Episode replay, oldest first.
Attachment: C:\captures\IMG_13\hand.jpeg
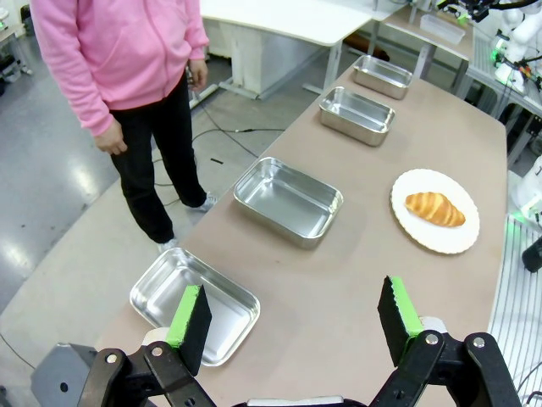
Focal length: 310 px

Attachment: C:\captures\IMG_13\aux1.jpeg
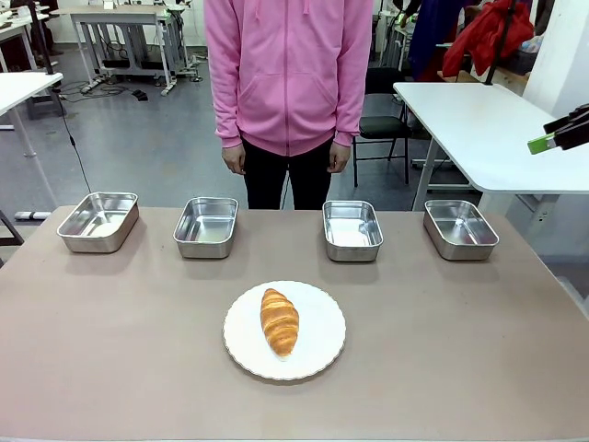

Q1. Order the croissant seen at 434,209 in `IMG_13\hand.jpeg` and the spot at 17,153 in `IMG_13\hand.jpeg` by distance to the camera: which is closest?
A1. Between the croissant seen at 434,209 in `IMG_13\hand.jpeg` and the spot at 17,153 in `IMG_13\hand.jpeg`, the one that comes first in depth is the croissant seen at 434,209 in `IMG_13\hand.jpeg`.

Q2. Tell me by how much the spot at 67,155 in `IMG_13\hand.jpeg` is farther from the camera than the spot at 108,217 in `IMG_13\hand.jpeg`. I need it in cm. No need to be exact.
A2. Seen from the camera, the spot at 67,155 in `IMG_13\hand.jpeg` lies further off than the spot at 108,217 in `IMG_13\hand.jpeg` by about 27 cm.

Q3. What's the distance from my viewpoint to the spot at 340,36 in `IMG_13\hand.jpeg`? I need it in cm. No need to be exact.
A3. The image puts the spot at 340,36 in `IMG_13\hand.jpeg` at a depth of 114 cm.

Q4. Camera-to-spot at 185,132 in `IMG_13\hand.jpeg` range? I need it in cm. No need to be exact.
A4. The distance between the lens and the spot at 185,132 in `IMG_13\hand.jpeg` is 118 cm.

